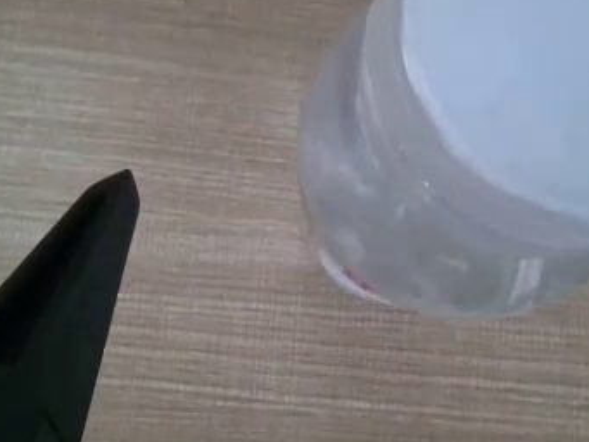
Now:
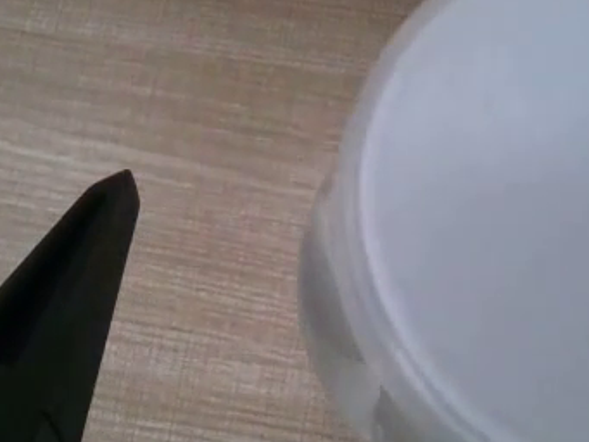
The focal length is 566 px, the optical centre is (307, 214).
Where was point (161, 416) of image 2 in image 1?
[130, 288]
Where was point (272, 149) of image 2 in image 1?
[211, 40]
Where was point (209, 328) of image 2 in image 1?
[167, 208]
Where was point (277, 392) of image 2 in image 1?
[233, 259]
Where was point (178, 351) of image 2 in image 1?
[140, 230]
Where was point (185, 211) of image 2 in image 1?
[135, 104]
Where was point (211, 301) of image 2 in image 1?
[166, 183]
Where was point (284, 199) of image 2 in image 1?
[226, 85]
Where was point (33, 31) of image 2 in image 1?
out of view
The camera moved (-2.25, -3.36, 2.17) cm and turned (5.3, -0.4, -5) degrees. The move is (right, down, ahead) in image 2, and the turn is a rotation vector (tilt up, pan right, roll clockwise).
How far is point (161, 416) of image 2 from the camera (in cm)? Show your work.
Same point in image 1: (130, 288)
Lens distortion: small
Corrected for the turn = (130, 288) rotated by (-5.3, 0.4, 5) degrees = (124, 326)
Shift in y = 326 - 416 = -90 px
Pixels from centre = 326 - 214 = 112 px
Depth = (focal length * move down - pixels from centre * move ahead) / shift = (566 * (-3.36) - 112 * 2.17) / (-90) = (-1901.76 - 243.04) / (-90) = -2144.8 / (-90) = 23.8 cm
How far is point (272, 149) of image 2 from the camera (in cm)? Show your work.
Same point in image 1: (211, 40)
Lens distortion: small
Corrected for the turn = (211, 40) rotated by (-5.3, 0.4, 5) degrees = (230, 89)
Shift in y = 89 - 149 = -60 px
Pixels from centre = 89 - 214 = -125 px
Depth = (focal length * move down - pixels from centre * move ahead) / shift = (566 * (-3.36) - (-125) * 2.17) / (-60) = (-1901.76 - (-271.25)) / (-60) = -1630.51 / (-60) = 27.2 cm
